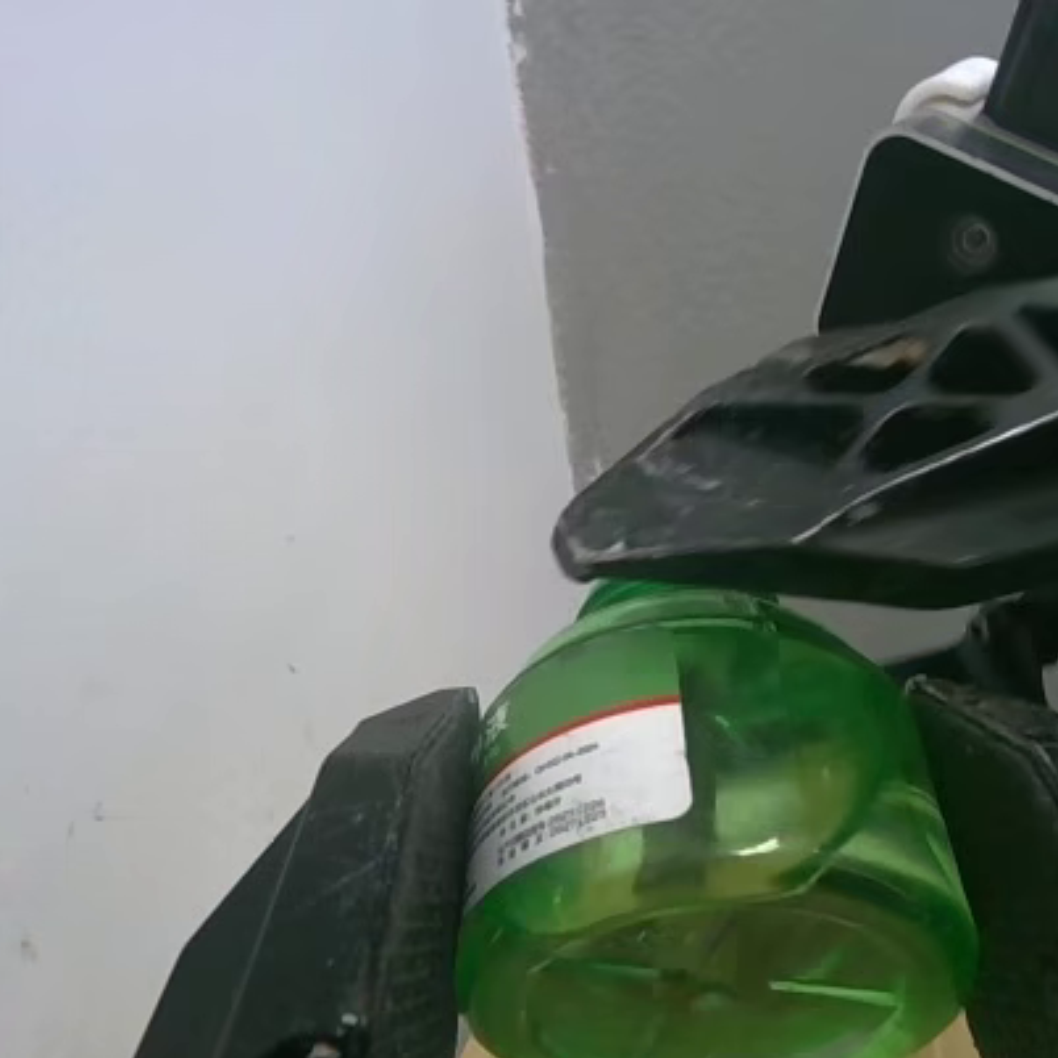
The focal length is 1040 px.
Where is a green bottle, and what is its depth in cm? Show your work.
Location: (719, 914)
Endpoints: (472, 824), (953, 873)
Size in the image = sqrt((953 - 472)^2 + (873 - 824)^2) = 483 px
Physical size ≈ 3.7 cm
Depth = focal length * physical size / size in the image = 1040 * 3.7 / 483 = 8.0 cm
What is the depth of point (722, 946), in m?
0.08
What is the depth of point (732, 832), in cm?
7.2
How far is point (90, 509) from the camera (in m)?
0.28
